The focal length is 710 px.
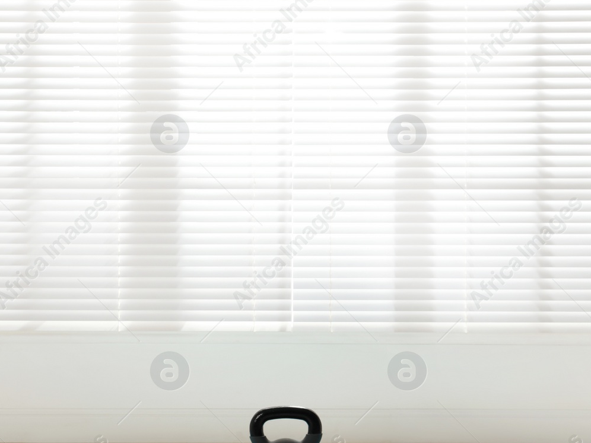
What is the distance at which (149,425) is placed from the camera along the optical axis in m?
3.14

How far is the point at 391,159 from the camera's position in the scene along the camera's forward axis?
10.5ft

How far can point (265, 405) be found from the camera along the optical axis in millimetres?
3145

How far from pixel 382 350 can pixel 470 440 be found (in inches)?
22.2

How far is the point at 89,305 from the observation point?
3158 mm

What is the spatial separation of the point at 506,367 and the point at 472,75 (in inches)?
52.0

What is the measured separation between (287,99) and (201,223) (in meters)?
0.68

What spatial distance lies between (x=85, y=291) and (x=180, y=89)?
100 centimetres

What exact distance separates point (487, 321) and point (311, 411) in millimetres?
1161

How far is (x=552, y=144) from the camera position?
10.6ft

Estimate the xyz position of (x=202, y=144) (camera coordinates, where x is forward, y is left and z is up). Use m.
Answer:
(3.18, 0.42, 0.34)

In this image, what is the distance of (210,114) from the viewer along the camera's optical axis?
3.19 metres

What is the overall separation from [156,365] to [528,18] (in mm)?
2287

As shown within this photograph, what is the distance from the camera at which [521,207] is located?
10.5 ft

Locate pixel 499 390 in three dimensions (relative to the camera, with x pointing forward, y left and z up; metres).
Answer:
(3.17, -0.92, -0.76)

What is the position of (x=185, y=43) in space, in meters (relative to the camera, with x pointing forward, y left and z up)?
(3.19, 0.49, 0.79)

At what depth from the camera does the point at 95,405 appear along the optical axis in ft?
10.3

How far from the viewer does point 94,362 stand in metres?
3.15
